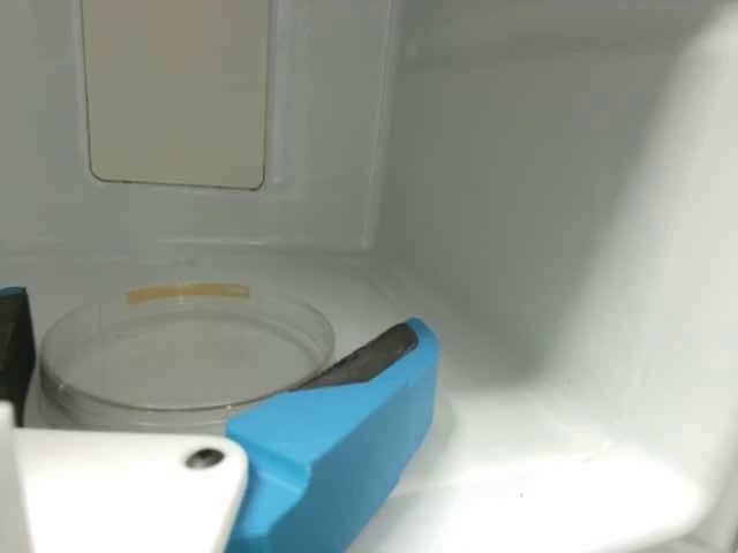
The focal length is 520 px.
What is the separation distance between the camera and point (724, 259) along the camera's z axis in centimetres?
12.6

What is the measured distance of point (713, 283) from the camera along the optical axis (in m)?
0.129

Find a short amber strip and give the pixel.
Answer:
[191, 290]

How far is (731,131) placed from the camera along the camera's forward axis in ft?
0.410
